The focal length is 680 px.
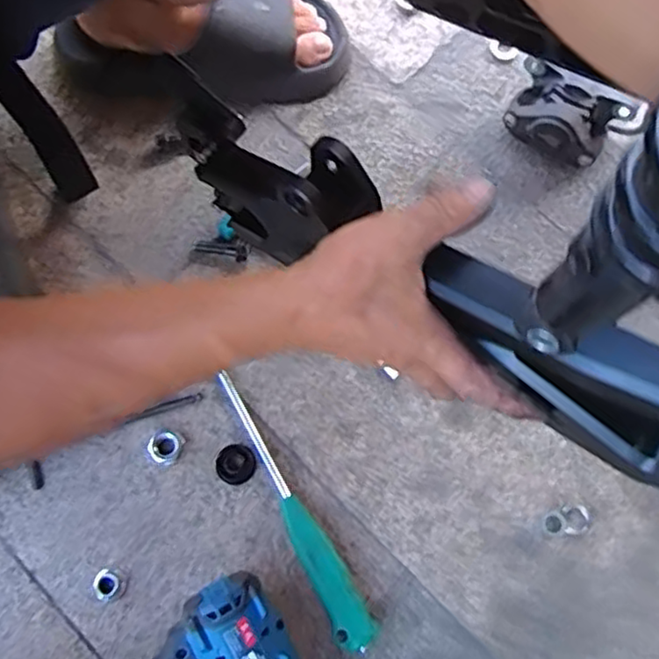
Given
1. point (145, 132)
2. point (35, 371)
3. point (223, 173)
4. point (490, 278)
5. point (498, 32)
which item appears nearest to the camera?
point (35, 371)

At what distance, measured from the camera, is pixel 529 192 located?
0.612 metres

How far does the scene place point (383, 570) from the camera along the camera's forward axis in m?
0.499

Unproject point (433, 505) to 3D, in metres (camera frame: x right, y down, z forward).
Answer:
(0.079, 0.136, 0.518)

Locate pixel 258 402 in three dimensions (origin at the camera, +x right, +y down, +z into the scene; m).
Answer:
(-0.057, 0.059, 0.538)

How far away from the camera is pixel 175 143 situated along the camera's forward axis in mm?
601

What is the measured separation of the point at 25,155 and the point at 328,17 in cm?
30.0

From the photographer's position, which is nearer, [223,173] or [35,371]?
[35,371]

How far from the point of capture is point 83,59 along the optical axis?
0.604 meters

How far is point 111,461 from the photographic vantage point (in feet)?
1.713

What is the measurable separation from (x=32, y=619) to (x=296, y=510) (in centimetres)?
21.0

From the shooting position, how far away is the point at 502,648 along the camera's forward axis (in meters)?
0.485

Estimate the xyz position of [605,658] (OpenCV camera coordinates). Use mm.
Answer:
(199, 239, 487)

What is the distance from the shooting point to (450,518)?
1.691 ft

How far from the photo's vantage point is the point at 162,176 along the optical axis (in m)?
0.597

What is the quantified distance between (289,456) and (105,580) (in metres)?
0.163

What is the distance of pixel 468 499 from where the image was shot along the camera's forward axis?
0.521 metres

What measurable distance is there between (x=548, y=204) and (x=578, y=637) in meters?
0.355

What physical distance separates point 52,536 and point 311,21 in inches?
19.34

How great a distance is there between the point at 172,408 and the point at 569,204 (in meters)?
0.386

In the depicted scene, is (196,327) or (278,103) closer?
(196,327)

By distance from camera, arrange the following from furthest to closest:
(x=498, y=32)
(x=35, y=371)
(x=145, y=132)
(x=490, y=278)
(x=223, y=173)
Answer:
1. (x=145, y=132)
2. (x=498, y=32)
3. (x=223, y=173)
4. (x=490, y=278)
5. (x=35, y=371)

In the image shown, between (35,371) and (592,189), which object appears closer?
(35,371)
